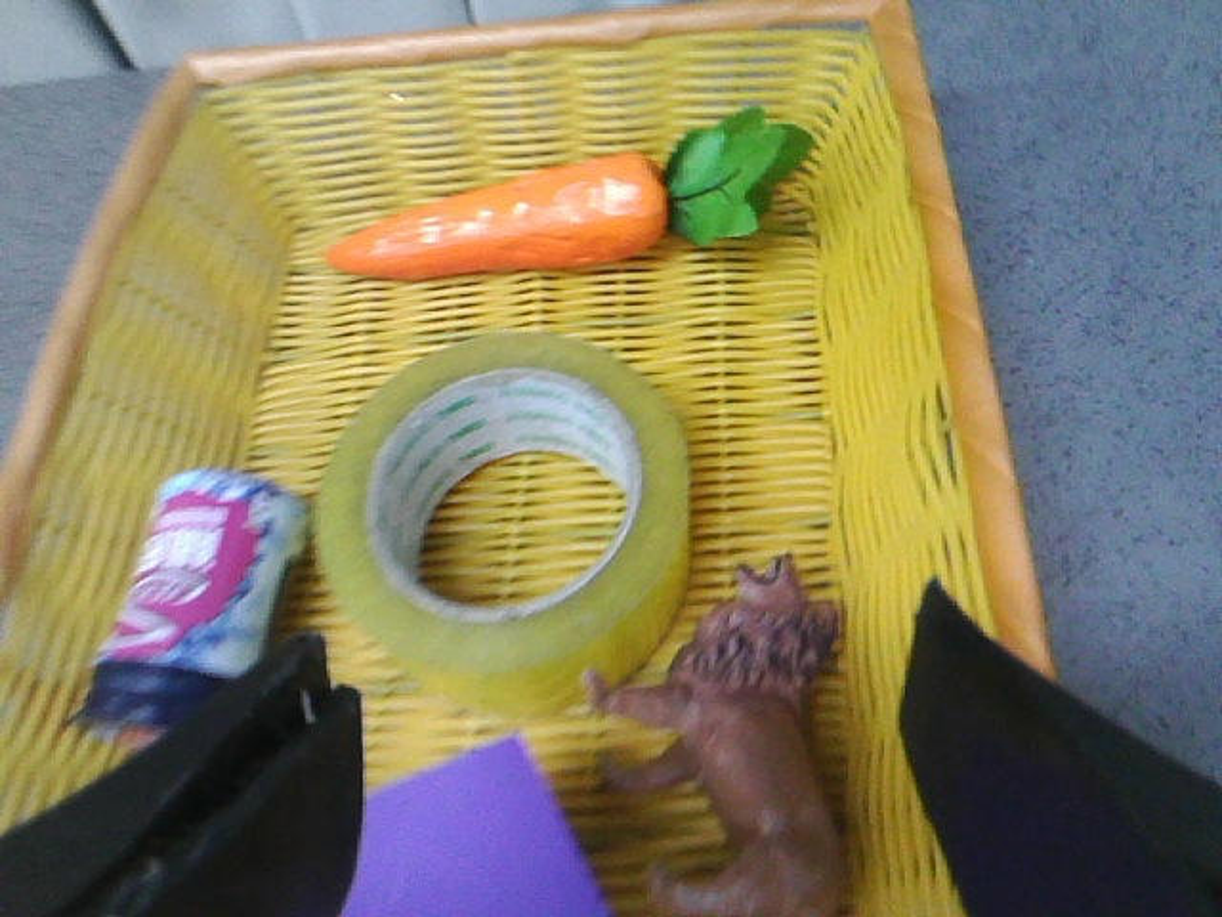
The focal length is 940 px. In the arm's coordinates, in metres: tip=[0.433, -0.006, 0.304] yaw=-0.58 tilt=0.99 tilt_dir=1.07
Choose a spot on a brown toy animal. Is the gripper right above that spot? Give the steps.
Brown toy animal: pixel (736, 692)
Going straight down, the gripper lands at: (708, 908)
Error right in the image: about 0.012 m
Error up in the image: about 0.051 m
Image right, in the arm's axes = (cos(yaw), sin(yaw)) = (cos(-0.58), sin(-0.58)) = (0.836, -0.548)
Image up, in the arm's axes = (-sin(yaw), cos(yaw)) = (0.548, 0.836)
Move = error right * image right + error up * image up = 0.012 * (0.836, -0.548) + 0.051 * (0.548, 0.836) = (0.038, 0.036) m
Goal = tip + move = (0.433, -0.006) + (0.038, 0.036) = (0.471, 0.030) m
Distance to move = sqrt(0.038^2 + 0.036^2) = 0.052 m
Lined up (within 0.02 m)? 0.052 >= 0.02, so no
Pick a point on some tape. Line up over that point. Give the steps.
Tape: pixel (506, 392)
Going straight down, the gripper lands at: (708, 908)
Error right in the image: about -0.052 m
Error up in the image: about 0.148 m
Image right, in the arm's axes = (cos(yaw), sin(yaw)) = (cos(-0.58), sin(-0.58)) = (0.836, -0.548)
Image up, in the arm's axes = (-sin(yaw), cos(yaw)) = (0.548, 0.836)
Move = error right * image right + error up * image up = -0.052 * (0.836, -0.548) + 0.148 * (0.548, 0.836) = (0.038, 0.152) m
Goal = tip + move = (0.433, -0.006) + (0.038, 0.152) = (0.471, 0.146) m
Distance to move = sqrt(0.038^2 + 0.152^2) = 0.157 m
Lined up to begin with (within 0.02 m)? 0.157 >= 0.02, so no
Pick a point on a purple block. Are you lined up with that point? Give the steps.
Purple block: pixel (468, 839)
Going straight down, the gripper lands at: (708, 908)
Error right in the image: about -0.049 m
Error up in the image: about 0.009 m
Image right, in the arm's axes = (cos(yaw), sin(yaw)) = (cos(-0.58), sin(-0.58)) = (0.836, -0.548)
Image up, in the arm's axes = (-sin(yaw), cos(yaw)) = (0.548, 0.836)
Move = error right * image right + error up * image up = -0.049 * (0.836, -0.548) + 0.009 * (0.548, 0.836) = (-0.036, 0.034) m
Goal = tip + move = (0.433, -0.006) + (-0.036, 0.034) = (0.397, 0.028) m
Distance to move = sqrt((-0.036)^2 + 0.034^2) = 0.050 m
Lined up (within 0.02 m)? 0.050 >= 0.02, so no
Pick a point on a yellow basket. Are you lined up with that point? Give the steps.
Yellow basket: pixel (816, 352)
Going straight down, the gripper lands at: (708, 908)
Error right in the image: about 0.053 m
Error up in the image: about 0.183 m
Image right, in the arm's axes = (cos(yaw), sin(yaw)) = (cos(-0.58), sin(-0.58)) = (0.836, -0.548)
Image up, in the arm's axes = (-sin(yaw), cos(yaw)) = (0.548, 0.836)
Move = error right * image right + error up * image up = 0.053 * (0.836, -0.548) + 0.183 * (0.548, 0.836) = (0.145, 0.124) m
Goal = tip + move = (0.433, -0.006) + (0.145, 0.124) = (0.578, 0.118) m
Distance to move = sqrt(0.145^2 + 0.124^2) = 0.191 m
Lined up (within 0.02 m)? 0.191 >= 0.02, so no
